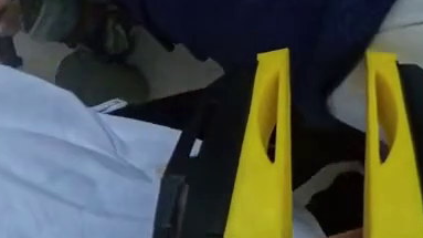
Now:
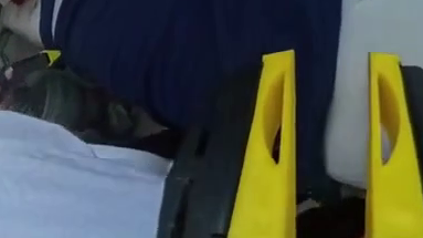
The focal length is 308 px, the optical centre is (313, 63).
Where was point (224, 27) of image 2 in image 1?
out of view
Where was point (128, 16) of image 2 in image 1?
out of view
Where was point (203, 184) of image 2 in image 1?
on the gripper
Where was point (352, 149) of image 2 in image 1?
out of view
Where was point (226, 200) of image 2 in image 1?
on the gripper
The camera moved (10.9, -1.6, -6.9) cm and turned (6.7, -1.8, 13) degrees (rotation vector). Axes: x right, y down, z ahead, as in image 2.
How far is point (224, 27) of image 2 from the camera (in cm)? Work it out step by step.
Match in image 1: out of view, so can't triangulate
Depth by eye ≈ 25.3 cm
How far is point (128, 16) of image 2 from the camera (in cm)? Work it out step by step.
Match in image 1: out of view, so can't triangulate
Depth by eye ≈ 33.0 cm
